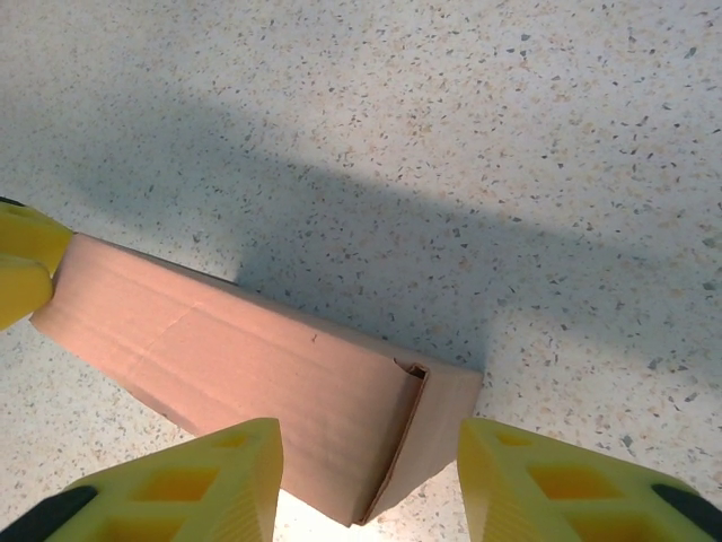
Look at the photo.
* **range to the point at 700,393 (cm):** 16
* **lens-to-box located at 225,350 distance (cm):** 13
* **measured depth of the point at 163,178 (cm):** 31
